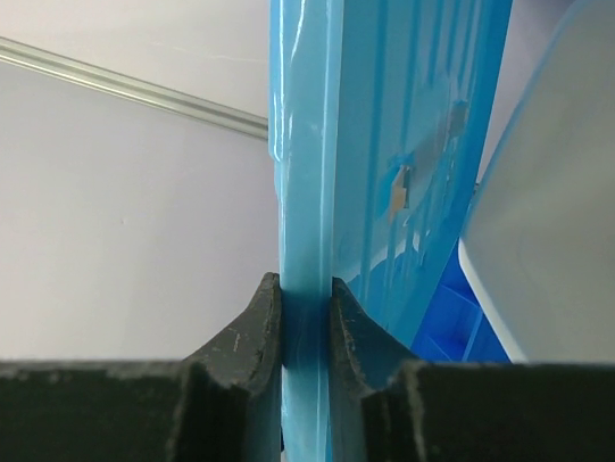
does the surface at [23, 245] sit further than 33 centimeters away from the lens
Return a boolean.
true
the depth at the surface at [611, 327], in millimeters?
Roughly 321 millimeters.
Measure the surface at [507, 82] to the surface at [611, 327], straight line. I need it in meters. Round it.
0.28 meters or so.
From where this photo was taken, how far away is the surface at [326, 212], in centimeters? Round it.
Maybe 11 centimeters.
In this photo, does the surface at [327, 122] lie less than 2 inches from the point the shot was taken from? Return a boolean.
false
